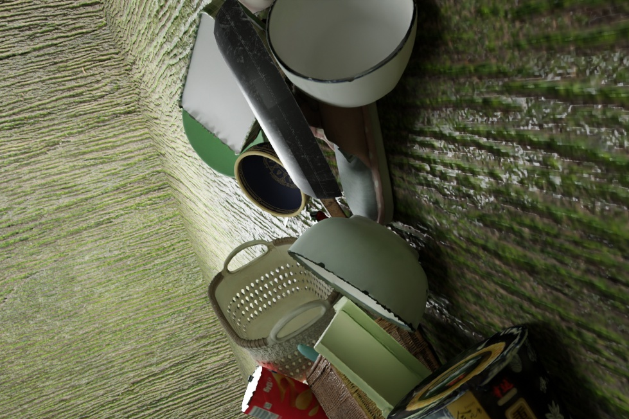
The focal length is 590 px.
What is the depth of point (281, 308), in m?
0.852
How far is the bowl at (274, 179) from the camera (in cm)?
82.3
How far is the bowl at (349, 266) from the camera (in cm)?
60.5
